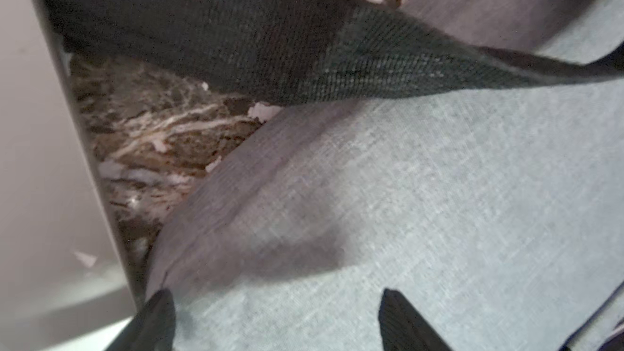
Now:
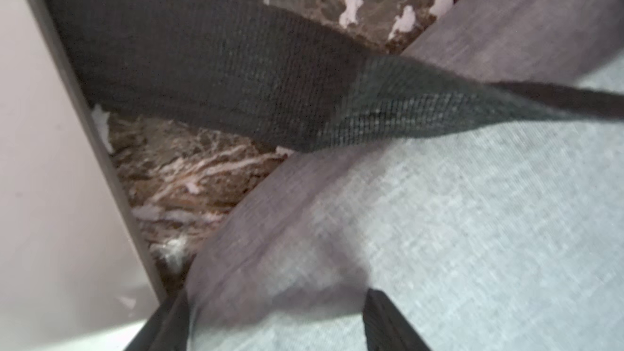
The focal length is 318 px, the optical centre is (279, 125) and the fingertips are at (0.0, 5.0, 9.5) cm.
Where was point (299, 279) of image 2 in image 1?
[272, 240]
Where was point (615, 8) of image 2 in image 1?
[544, 5]
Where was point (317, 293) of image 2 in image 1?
[288, 255]
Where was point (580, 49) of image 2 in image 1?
[517, 37]
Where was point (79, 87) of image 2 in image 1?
[49, 16]
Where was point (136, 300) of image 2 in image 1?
[96, 258]
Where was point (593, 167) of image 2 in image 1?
[522, 142]
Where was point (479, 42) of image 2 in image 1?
[437, 25]
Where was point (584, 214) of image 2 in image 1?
[513, 183]
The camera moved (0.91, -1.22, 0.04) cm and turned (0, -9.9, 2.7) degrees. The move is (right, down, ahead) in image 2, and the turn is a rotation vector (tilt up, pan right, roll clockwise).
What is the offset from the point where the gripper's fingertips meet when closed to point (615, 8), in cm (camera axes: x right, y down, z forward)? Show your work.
In image 1: (544, 5)
Lens distortion: small
With the camera's turn undone = (544, 5) rotated by (0, 9.9, -2.7) degrees = (646, -33)
Shift in y = -33 - 8 = -41 px
Pixels from centre = -33 - 125 = -158 px
Depth = (focal length * move down - pixels from centre * move ahead) / shift = (318 * (-1.22) - (-158) * 0.04) / (-41) = (-387.96 - (-6.32)) / (-41) = -381.64 / (-41) = 9.3 cm
Right of the camera ≈ 9.9 cm
Down from the camera ≈ -3.2 cm
Offset = (right, down, depth) - fingertips = (9.9, -3.2, 9.3) - (0.0, 5.0, 9.5) = (9.9, -8.2, -0.2) cm
Between the fingers? no
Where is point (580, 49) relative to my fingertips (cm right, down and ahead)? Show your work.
In image 1: (517, 37)
Lens distortion: small
With the camera's turn undone = (517, 37) rotated by (0, 9.9, -2.7) degrees = (611, 8)
Shift in y = 8 - 49 = -41 px
Pixels from centre = 8 - 125 = -117 px
Depth = (focal length * move down - pixels from centre * move ahead) / shift = (318 * (-1.22) - (-117) * 0.04) / (-41) = (-387.96 - (-4.68)) / (-41) = -383.28 / (-41) = 9.3 cm
Right of the camera = (x - centre x) * depth / focal length = (580 - 279) * 9.3 / 318 = 8.8 cm
Down from the camera = (y - centre y) * depth / focal length = (49 - 125) * 9.3 / 318 = -2.2 cm
Offset = (right, down, depth) - fingertips = (8.8, -2.2, 9.3) - (0.0, 5.0, 9.5) = (8.8, -7.2, -0.2) cm
Between the fingers? no
